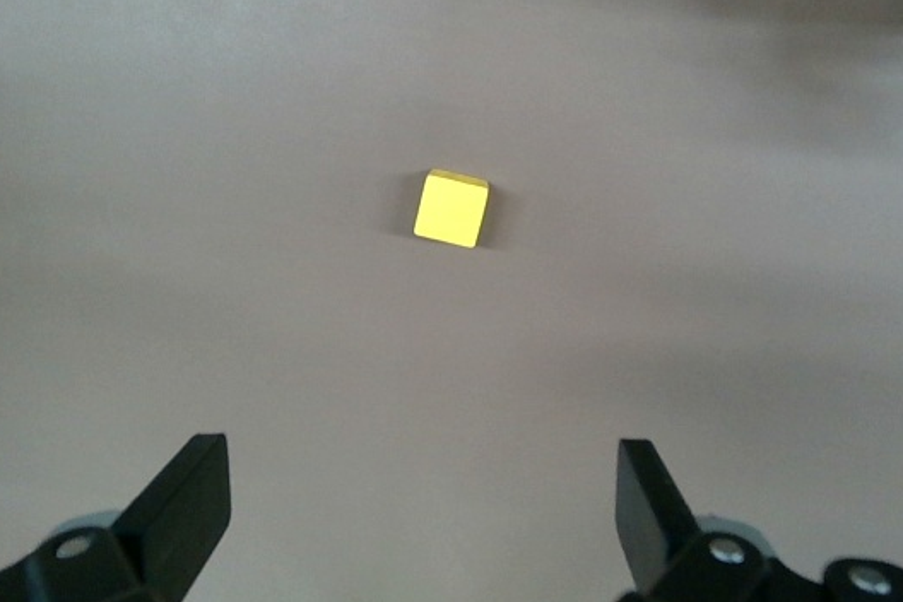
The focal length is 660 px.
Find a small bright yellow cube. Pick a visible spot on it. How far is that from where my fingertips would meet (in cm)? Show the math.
Where the fingertips would meet: pixel (429, 455), depth: about 16.4 cm
Small bright yellow cube: pixel (455, 199), depth: about 51.9 cm
Forward = object depth - fingertip depth = 51.9 - 16.4 = 35.5 cm
Right of the fingertips: about -0.3 cm
Down from the fingertips: about -7.2 cm
Straight-line distance = sqrt(forward^2 + right^2 + down^2) = sqrt(35.5^2 + (-0.3)^2 + (-7.2)^2) = 36.2 cm
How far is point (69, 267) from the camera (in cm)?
58.9
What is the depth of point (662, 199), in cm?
56.1
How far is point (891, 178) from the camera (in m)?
0.552
